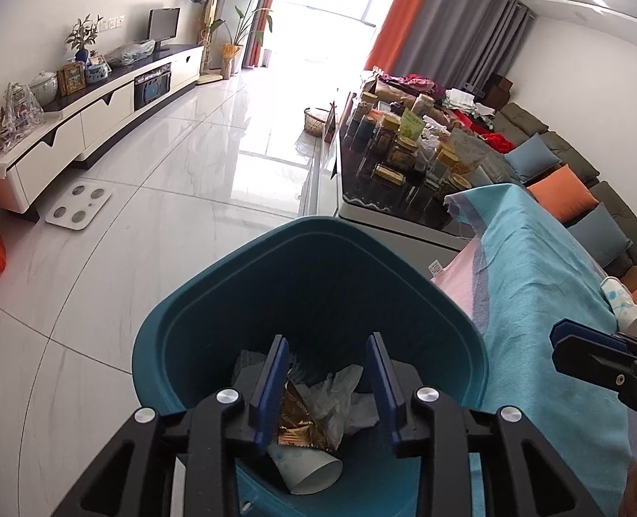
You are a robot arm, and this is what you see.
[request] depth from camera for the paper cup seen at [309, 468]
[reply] 17.0 cm
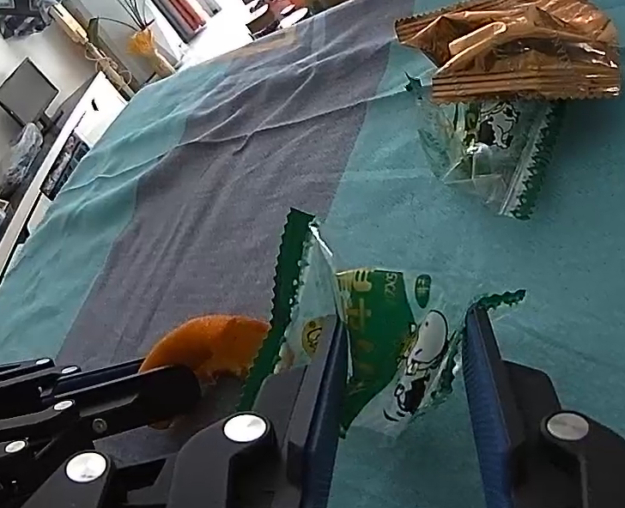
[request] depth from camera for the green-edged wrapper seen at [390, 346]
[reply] 11.0 cm
